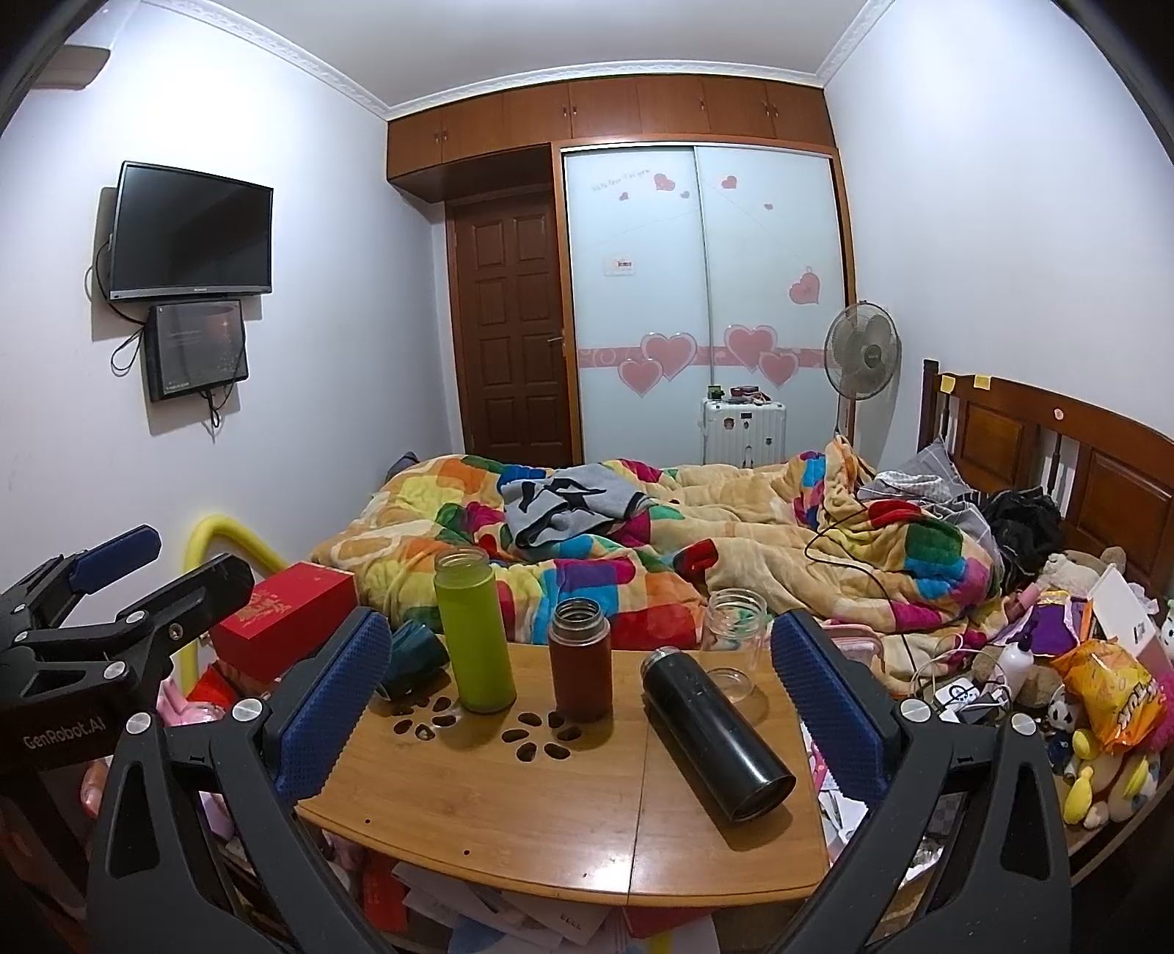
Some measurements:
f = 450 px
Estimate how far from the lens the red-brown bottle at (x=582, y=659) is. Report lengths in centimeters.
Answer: 40.2cm
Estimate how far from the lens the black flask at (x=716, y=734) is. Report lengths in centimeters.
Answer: 33.2cm
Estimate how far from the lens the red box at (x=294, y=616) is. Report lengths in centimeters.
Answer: 61.9cm
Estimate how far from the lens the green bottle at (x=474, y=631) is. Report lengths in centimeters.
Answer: 41.4cm
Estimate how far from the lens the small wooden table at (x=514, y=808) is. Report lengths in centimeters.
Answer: 32.2cm
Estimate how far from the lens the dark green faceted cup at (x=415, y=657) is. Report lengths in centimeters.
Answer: 46.3cm
